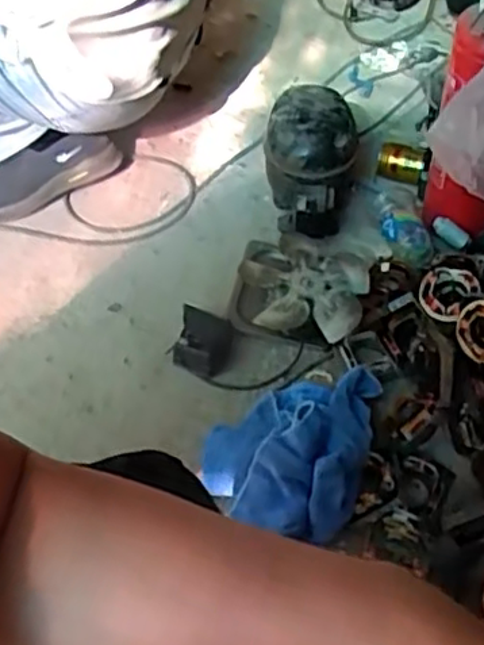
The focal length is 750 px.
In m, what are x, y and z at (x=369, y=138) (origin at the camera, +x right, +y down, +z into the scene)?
(0.222, -0.320, 1.275)

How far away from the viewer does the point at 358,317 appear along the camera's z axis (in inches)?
40.42

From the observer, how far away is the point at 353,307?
103.3cm

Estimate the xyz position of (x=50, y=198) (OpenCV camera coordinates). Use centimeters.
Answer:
(-30.8, -20.3, 124.0)

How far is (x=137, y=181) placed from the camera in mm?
1285

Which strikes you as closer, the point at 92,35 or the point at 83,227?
the point at 92,35

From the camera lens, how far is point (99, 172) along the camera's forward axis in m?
1.252

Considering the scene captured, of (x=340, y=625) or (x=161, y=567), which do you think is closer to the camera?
(x=340, y=625)

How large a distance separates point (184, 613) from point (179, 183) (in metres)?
1.024

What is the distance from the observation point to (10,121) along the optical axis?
112.7 centimetres

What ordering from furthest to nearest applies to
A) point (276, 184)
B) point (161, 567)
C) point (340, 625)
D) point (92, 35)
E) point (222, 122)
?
point (222, 122), point (276, 184), point (92, 35), point (161, 567), point (340, 625)

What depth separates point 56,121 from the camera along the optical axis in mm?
1091

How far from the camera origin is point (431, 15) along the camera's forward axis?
1.529 m

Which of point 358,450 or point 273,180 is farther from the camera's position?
point 273,180

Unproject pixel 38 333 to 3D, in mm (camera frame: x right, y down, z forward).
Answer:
(-282, 12, 1093)

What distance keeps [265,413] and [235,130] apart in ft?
1.983

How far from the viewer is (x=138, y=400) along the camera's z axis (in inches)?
40.31

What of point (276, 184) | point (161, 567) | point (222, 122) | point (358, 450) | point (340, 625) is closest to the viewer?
point (340, 625)

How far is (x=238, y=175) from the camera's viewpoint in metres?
1.285

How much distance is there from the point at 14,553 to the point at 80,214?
941 millimetres

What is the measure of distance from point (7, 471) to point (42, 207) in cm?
92.0

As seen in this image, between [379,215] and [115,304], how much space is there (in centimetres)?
43.3

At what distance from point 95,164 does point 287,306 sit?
0.440m
